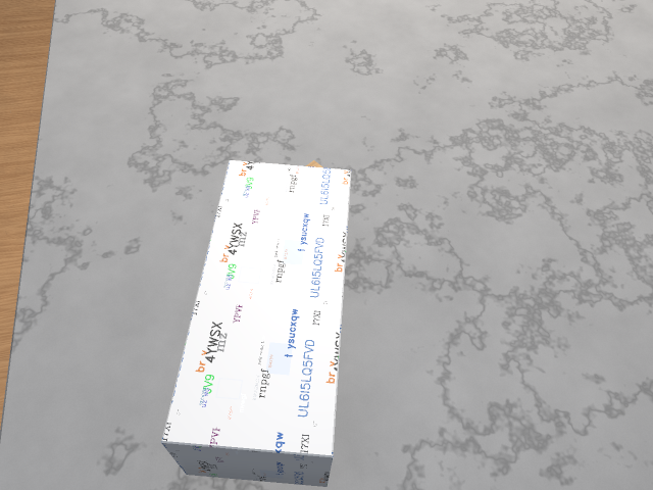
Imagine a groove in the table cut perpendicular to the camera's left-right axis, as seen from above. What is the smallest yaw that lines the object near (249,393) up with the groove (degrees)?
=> 1 degree
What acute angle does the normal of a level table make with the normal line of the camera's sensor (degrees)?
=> 35 degrees
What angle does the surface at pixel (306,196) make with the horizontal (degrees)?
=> 0 degrees
